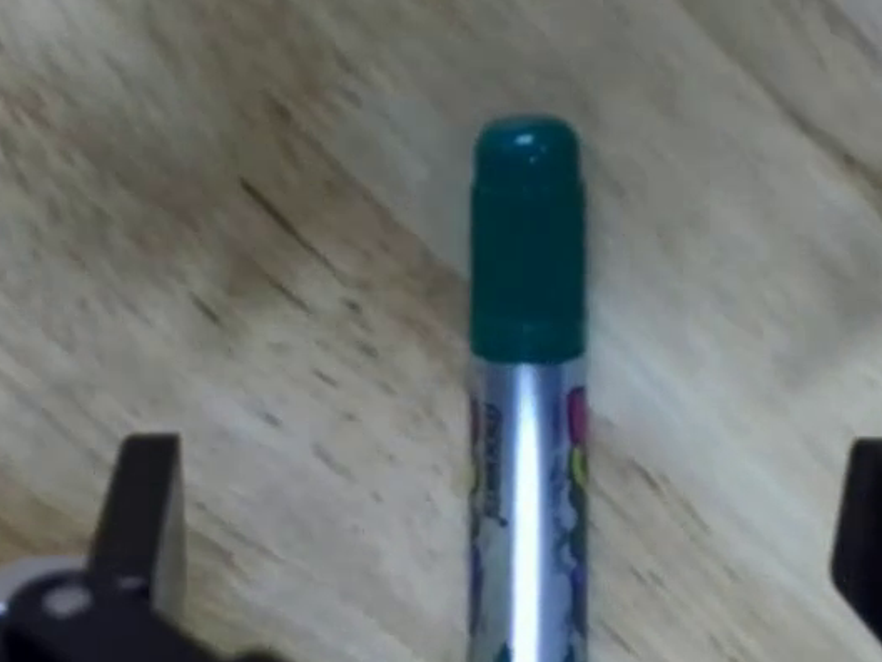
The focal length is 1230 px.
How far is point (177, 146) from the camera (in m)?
0.18
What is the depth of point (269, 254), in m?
0.19
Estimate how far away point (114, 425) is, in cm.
19.9
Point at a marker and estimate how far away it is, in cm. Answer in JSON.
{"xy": [530, 199], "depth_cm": 17.1}
